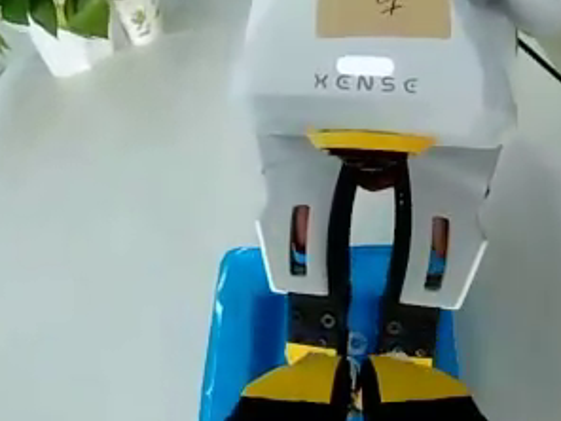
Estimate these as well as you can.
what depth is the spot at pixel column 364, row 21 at 6.5 cm
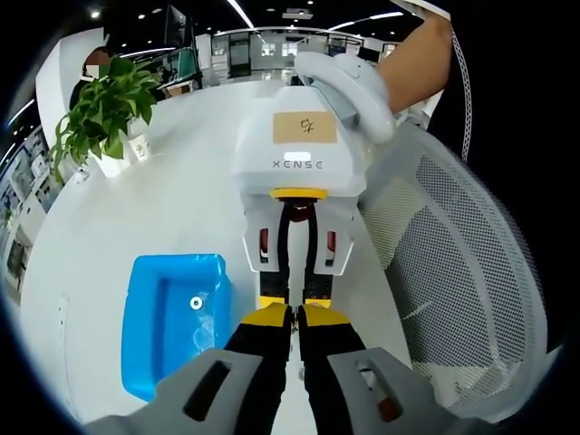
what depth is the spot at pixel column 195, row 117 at 62.4 cm
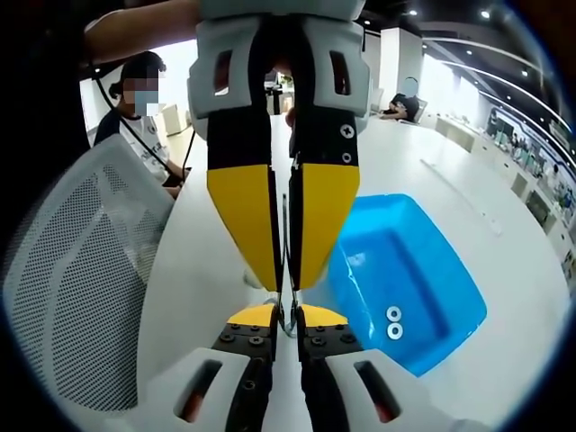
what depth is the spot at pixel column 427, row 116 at 218.8 cm
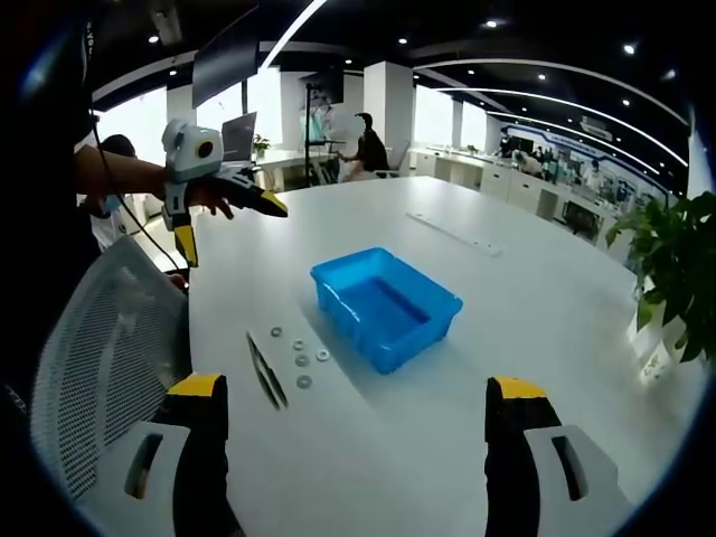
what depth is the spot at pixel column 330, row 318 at 30.8 cm
